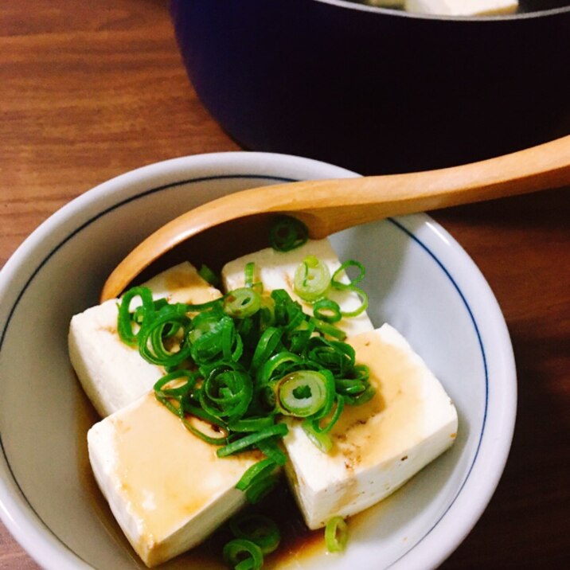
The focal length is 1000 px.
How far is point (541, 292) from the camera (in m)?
0.322
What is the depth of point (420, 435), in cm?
25.6
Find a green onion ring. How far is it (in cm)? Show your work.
Pixel: (251, 439)
Endpoints: (216, 454), (286, 426)
Apparent size = sqrt((286 - 216)**2 + (454 - 426)**2) = 75 px
Physical size ~ 1.9 cm
Distance from the camera = focal length * physical size / apparent size = 1000 * 1.9 / 75 = 25.3 cm
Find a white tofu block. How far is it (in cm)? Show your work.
Pixel: (372, 434)
Endpoints: (306, 521), (427, 367)
Apparent size = sqrt((427 - 306)**2 + (521 - 367)**2) = 196 px
Physical size ~ 5.1 cm
Distance from the camera = focal length * physical size / apparent size = 1000 * 5.1 / 196 = 26.0 cm
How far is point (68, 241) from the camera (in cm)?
27.5
